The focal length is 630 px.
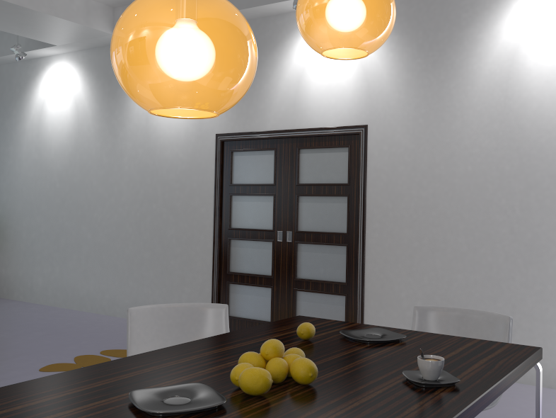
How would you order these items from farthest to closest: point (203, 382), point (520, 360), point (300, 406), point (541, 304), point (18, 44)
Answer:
point (18, 44), point (541, 304), point (520, 360), point (203, 382), point (300, 406)

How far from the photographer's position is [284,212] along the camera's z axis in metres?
6.08

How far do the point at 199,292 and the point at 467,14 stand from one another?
3.78m

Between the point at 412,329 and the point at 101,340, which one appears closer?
the point at 412,329

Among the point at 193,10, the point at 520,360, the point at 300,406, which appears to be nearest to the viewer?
the point at 193,10

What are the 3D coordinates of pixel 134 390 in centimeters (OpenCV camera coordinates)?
(-38, 49, 171)

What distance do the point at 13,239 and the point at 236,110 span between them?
4061 mm

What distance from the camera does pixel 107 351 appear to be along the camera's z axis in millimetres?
5648

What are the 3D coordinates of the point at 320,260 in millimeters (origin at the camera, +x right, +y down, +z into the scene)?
(394, 478, 5862)

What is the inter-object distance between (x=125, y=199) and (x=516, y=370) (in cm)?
586

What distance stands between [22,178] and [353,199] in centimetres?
498

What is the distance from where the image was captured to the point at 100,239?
7563 mm

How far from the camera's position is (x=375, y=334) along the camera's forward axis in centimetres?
258

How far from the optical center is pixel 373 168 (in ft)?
18.1

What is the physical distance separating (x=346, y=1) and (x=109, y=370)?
141 centimetres

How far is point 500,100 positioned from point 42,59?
19.7 ft

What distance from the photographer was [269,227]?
6196 mm

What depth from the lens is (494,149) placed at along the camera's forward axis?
491 centimetres

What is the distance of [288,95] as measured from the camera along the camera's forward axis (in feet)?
19.8

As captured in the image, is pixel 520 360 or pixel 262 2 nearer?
pixel 520 360

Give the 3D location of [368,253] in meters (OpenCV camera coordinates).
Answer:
(0.80, 0.39, 5.53)

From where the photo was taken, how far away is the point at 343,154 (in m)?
5.73

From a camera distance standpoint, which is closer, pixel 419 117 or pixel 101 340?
pixel 419 117
